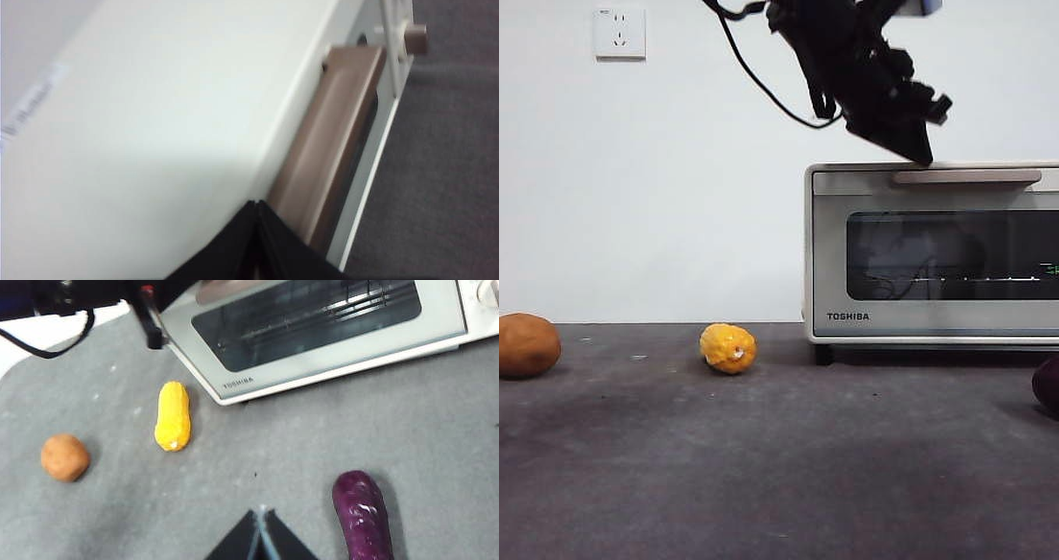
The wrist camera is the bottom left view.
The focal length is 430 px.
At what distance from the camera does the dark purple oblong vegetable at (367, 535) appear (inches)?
13.5 inches
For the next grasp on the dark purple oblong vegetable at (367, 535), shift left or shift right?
right
